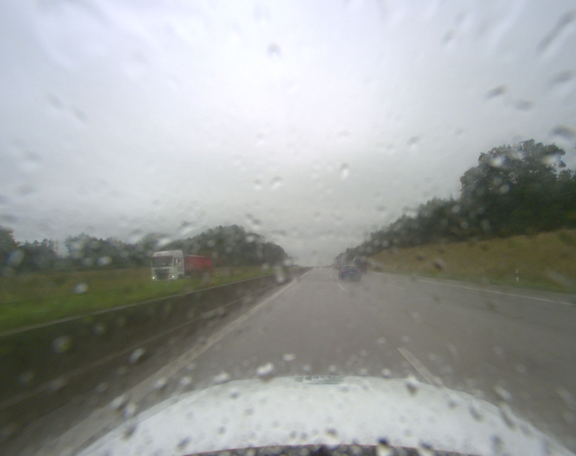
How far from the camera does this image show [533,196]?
183 ft

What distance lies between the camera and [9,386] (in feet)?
9.80

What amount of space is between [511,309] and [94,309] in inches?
421

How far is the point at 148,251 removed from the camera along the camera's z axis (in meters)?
77.9

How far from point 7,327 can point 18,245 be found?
4580 centimetres

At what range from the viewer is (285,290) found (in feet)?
58.6

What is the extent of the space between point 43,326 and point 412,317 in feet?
25.8

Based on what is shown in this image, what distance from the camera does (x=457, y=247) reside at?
45215mm

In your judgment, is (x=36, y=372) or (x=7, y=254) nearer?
(x=36, y=372)

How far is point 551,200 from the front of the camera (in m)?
53.5

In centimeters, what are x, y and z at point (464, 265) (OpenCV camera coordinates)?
(2024, 421, 3250)

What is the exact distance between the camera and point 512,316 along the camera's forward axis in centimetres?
756

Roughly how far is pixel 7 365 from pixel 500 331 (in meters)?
7.96

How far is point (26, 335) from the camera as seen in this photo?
3.43 m

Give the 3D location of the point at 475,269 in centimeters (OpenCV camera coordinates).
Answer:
(1891, 408, 2835)

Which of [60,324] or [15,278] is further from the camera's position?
[15,278]

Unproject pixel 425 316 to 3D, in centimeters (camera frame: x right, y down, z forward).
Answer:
(393, 250, 804)

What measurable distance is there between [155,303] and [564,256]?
27178 millimetres

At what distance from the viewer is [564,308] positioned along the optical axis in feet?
28.1

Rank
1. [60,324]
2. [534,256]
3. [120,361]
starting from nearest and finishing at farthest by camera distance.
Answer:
[60,324] < [120,361] < [534,256]

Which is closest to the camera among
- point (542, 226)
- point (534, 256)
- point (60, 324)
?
point (60, 324)

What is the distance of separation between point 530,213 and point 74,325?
7444 centimetres

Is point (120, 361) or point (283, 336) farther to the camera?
point (283, 336)
